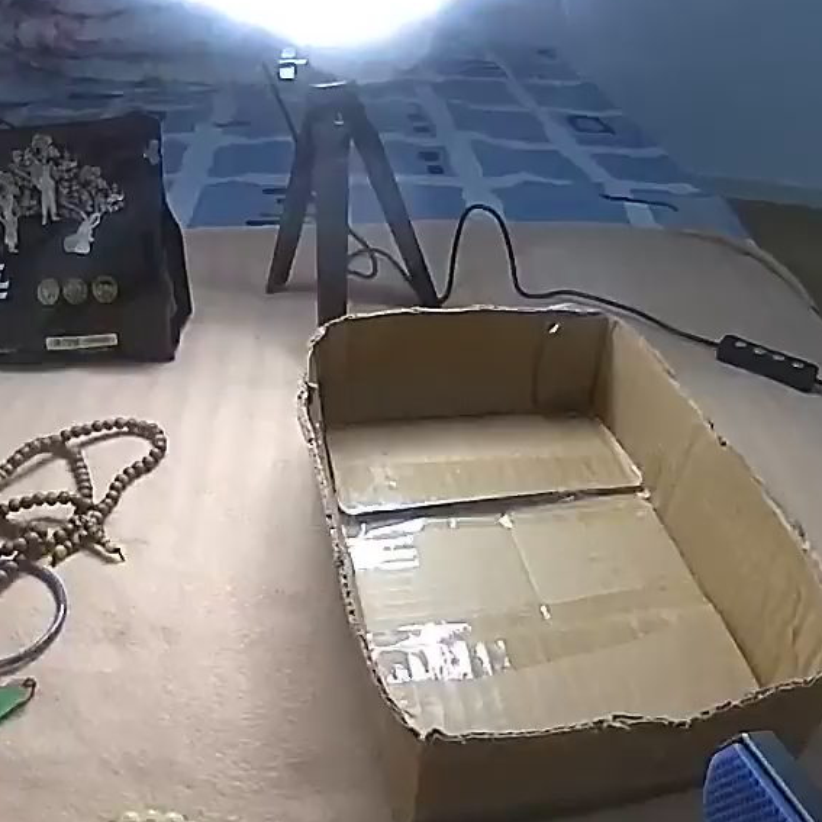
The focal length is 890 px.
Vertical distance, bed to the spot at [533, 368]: 3.5cm
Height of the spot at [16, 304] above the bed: 4.0cm
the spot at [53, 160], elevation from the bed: 12.9cm
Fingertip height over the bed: 17.2cm
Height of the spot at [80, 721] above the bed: 0.0cm
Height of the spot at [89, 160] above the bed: 12.7cm
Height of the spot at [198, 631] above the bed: 0.0cm
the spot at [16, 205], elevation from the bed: 10.2cm
